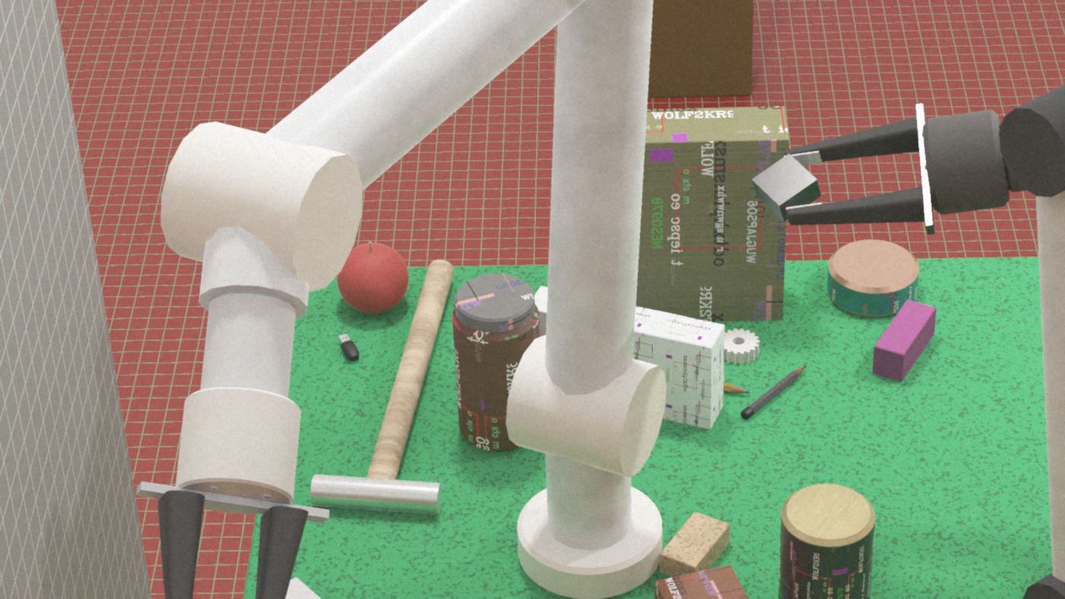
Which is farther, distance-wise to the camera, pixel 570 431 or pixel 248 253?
pixel 570 431

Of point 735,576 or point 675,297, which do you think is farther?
point 675,297

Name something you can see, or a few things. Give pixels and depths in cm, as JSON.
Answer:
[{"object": "jar", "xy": [490, 353], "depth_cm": 221.5}, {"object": "block", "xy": [904, 340], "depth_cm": 234.5}]

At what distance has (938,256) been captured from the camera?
3.747m

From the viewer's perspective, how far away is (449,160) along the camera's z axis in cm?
398.9

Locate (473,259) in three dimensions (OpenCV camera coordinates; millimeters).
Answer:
(-86, -58, 3776)

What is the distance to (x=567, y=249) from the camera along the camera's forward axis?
1.982m

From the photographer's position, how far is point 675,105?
4095 mm

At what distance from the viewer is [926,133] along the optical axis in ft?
6.631

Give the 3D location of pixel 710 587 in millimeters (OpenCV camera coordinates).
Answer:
(144, 234, 2096)

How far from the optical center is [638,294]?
2411mm

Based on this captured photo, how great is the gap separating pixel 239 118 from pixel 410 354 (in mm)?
1806

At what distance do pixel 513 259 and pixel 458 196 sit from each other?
0.186 meters

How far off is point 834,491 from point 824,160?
26.6 cm

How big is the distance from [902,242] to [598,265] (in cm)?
186.4

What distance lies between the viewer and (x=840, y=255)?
2450mm

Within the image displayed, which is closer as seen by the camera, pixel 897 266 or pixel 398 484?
pixel 398 484

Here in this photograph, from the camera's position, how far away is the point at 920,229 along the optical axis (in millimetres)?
3803
